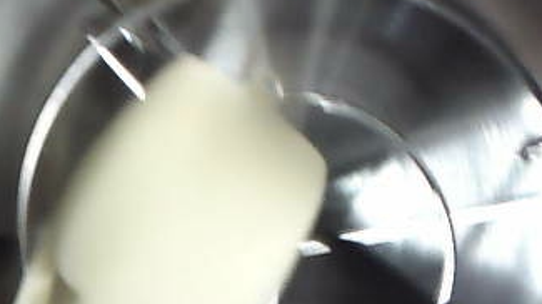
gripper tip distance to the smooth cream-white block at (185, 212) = 1.2 cm
